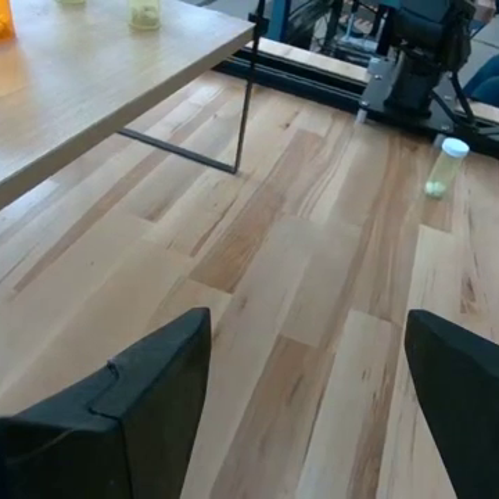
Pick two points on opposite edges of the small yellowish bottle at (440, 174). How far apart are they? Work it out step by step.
Actual size ≈ 6.6 cm
Edges: (430, 196), (458, 140)
Size in pixels = √((458 - 430)² + (196 - 140)²) = 63 px
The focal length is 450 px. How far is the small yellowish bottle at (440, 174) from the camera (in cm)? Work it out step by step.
Distance from the camera = focal length · actual size / size in pixels = 450 · 6.6 / 63 = 47.1 cm
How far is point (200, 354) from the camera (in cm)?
9.1
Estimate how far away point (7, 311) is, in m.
0.304
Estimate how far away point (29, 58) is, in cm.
26.0
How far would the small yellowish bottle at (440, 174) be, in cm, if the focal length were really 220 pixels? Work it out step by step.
Distance from the camera = focal length · actual size / size in pixels = 220 · 6.6 / 63 = 23.0 cm
